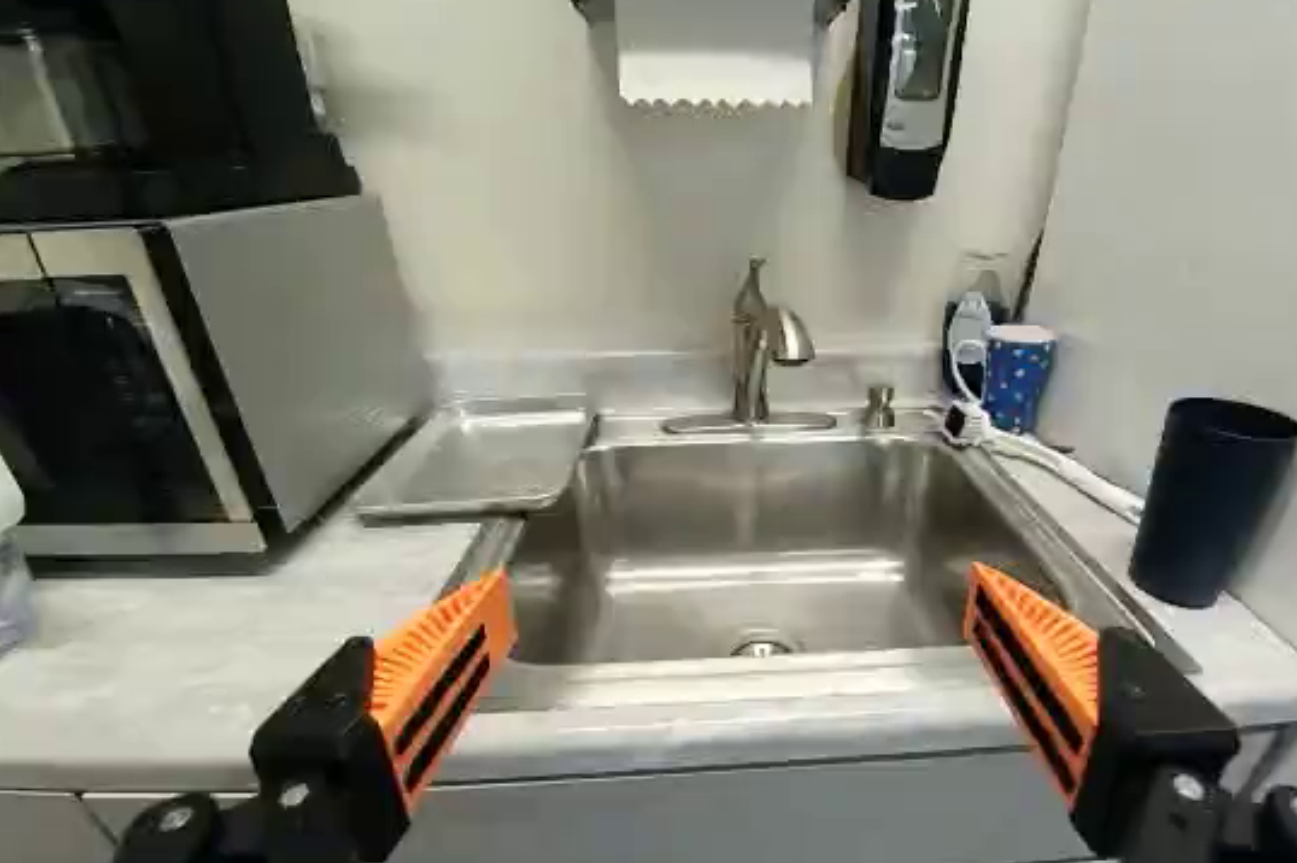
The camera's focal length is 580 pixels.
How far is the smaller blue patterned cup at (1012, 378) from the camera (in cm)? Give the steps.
True size ≈ 7.8 cm
Edges: (988, 376), (1048, 381)
Apparent size = √((1048 - 988)² + (381 - 376)²) = 60 px
Depth = focal length × true size / apparent size = 580 × 7.8 / 60 = 75.4 cm
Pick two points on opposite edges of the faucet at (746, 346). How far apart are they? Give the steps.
True size ≈ 20.5 cm
Edges: (745, 278), (749, 425)
Apparent size = √((749 - 745)² + (425 - 278)²) = 147 px
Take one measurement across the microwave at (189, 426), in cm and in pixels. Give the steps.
True size ≈ 29.7 cm
Edges: (172, 221), (200, 552)
Apparent size = √((200 - 172)² + (552 - 221)²) = 332 px
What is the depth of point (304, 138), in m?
0.64
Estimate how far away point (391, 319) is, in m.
0.78
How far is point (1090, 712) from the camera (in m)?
0.12
